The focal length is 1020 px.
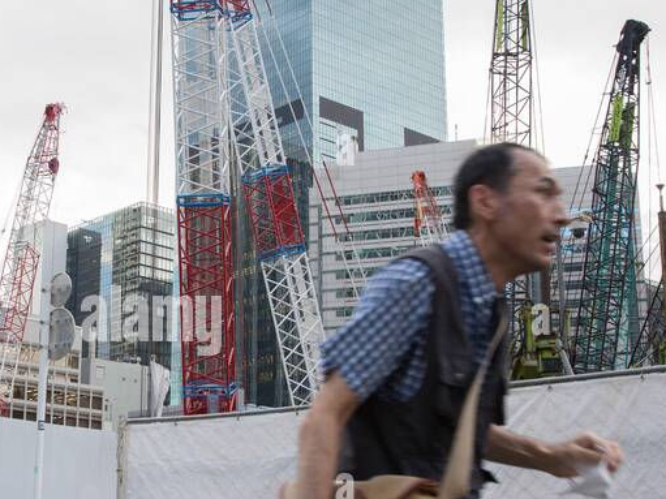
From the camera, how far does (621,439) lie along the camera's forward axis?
565cm

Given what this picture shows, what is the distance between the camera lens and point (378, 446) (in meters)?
2.25

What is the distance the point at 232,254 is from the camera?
44737mm

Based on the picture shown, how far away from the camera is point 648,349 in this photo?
6615 centimetres

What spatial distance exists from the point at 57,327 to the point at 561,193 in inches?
382

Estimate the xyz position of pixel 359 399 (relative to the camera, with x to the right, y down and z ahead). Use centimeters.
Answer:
(5, 32, 218)

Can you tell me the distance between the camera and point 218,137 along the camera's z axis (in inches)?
1860

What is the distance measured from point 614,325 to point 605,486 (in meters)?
63.6

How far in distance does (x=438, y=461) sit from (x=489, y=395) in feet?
0.98

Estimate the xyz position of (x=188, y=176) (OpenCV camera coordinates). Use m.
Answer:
(-6.58, -3.29, 46.50)

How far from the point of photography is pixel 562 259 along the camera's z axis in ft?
243

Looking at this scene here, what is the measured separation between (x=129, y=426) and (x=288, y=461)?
145cm

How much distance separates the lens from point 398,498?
2026 mm

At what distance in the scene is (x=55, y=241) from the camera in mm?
14060

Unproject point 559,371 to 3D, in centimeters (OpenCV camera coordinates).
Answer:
(884, 498, 4244)

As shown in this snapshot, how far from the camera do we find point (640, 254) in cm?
7132
